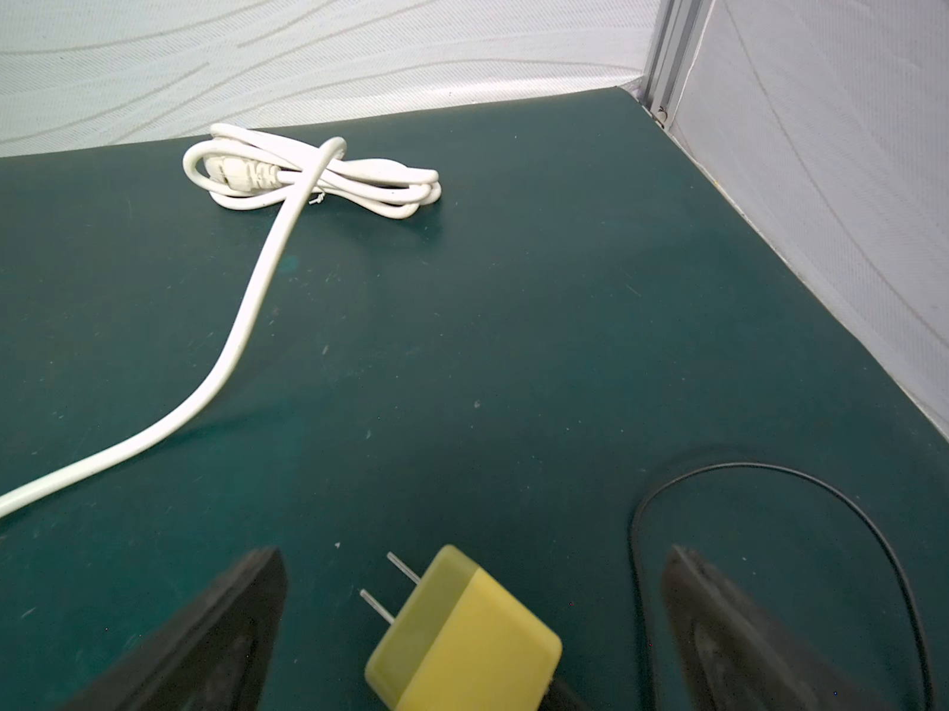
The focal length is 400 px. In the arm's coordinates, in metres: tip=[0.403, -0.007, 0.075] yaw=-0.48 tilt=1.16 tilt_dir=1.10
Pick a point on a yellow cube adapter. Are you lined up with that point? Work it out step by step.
Yellow cube adapter: pixel (462, 653)
Spot straight below the gripper: (461, 605)
Error right in the image ≈ 0.000 m
Error up in the image ≈ -0.011 m
Image right, in the arm's axes = (cos(yaw), sin(yaw)) = (cos(-0.48), sin(-0.48)) = (0.887, -0.462)
Image up, in the arm's axes = (-sin(yaw), cos(yaw)) = (0.462, 0.887)
Move = error right × image right + error up × image up = 0.000 × (0.887, -0.462) + (-0.011) × (0.462, 0.887) = (-0.005, -0.010) m
Goal = tip + move = (0.403, -0.007) + (-0.005, -0.010) = (0.398, -0.017) m
Length of the move = √((-0.005)² + (-0.010)²) = 0.011 m
Lined up (within 0.02 m)? 0.011 < 0.02, so yes
